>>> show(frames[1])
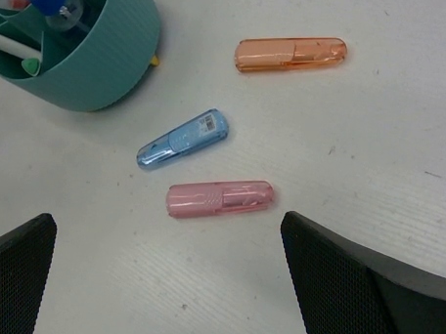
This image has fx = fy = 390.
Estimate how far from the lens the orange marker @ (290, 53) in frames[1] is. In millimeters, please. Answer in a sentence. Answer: The camera is 296 millimeters from the orange marker @ (290, 53) in frames[1].
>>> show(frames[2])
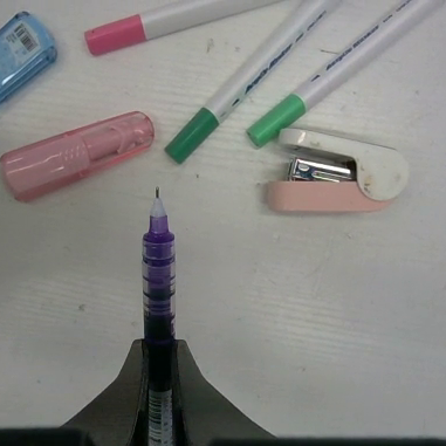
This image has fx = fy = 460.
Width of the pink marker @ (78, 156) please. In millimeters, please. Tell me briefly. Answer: Around 25 millimeters, I'd say.
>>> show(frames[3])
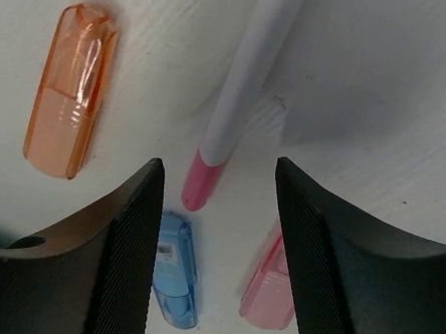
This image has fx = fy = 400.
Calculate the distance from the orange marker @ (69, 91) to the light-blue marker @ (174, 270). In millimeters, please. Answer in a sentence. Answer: I'd say 103 millimeters.
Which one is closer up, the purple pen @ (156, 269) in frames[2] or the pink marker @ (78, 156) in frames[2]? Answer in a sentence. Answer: The purple pen is closer to the camera.
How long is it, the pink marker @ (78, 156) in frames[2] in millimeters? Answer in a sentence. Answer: I'd say 85 millimeters.
